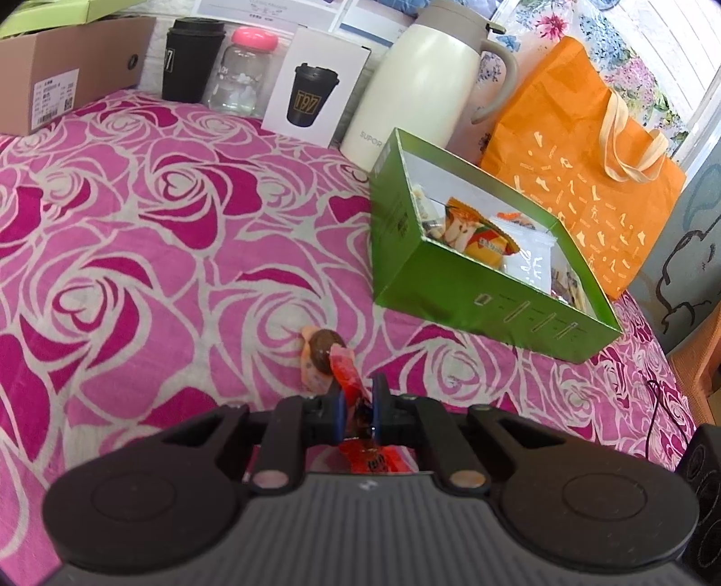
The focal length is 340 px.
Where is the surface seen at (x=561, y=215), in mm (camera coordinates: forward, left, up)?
(444, -289, 129)

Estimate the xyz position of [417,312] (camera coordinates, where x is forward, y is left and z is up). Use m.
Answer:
(0.252, -0.035, -0.009)

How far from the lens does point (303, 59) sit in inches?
12.44

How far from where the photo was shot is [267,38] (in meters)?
0.317

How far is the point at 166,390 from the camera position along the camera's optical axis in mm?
135

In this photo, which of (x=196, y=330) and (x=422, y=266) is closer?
(x=196, y=330)

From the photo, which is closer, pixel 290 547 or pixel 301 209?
pixel 290 547

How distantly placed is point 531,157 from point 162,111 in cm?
49.6

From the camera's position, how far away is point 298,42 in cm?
29.9

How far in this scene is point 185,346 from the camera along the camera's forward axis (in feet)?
0.511

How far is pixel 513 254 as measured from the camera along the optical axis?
27.9cm

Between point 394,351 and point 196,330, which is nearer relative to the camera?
point 196,330

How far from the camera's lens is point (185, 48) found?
28.7 cm

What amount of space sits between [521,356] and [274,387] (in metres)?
0.225

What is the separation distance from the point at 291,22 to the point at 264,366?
0.459 m

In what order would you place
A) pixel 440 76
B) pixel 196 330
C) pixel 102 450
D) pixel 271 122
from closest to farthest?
pixel 102 450
pixel 196 330
pixel 440 76
pixel 271 122

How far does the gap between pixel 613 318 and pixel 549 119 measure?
296 millimetres

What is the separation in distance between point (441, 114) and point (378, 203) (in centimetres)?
16.4

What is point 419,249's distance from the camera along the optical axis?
0.681 ft

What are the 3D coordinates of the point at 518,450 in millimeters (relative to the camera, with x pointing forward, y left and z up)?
(66, -34, -35)

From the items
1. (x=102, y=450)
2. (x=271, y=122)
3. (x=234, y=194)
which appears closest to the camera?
(x=102, y=450)

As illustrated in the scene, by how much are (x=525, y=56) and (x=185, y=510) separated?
584mm

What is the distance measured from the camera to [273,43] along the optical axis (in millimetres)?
325
